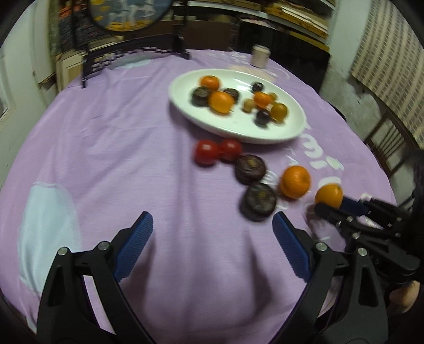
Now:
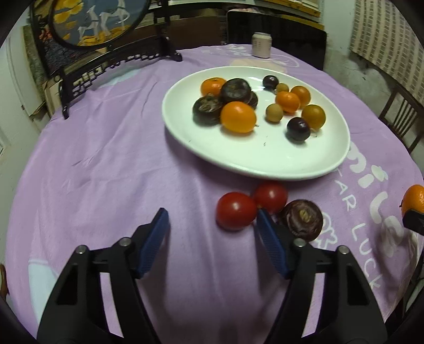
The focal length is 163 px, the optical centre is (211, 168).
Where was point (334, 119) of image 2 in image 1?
[296, 116]
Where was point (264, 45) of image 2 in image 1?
[263, 57]
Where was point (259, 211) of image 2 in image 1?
[221, 155]
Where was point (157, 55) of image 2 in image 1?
[169, 50]
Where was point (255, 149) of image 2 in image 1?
[228, 124]
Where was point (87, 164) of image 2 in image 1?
[105, 118]
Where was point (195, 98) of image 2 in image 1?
[194, 86]
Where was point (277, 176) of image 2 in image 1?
[234, 133]
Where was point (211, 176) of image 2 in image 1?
[194, 134]
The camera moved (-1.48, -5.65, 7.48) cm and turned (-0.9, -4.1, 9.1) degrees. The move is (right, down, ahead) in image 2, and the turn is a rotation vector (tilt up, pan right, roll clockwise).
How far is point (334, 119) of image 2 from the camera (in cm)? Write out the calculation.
Match in image 1: (296, 116)
Lens distortion: too large to triangulate
Estimated depth ≈ 18.3 cm
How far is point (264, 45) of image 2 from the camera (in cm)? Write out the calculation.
Match in image 1: (263, 57)
Lens distortion: too large to triangulate
Estimated depth ≈ 39.1 cm
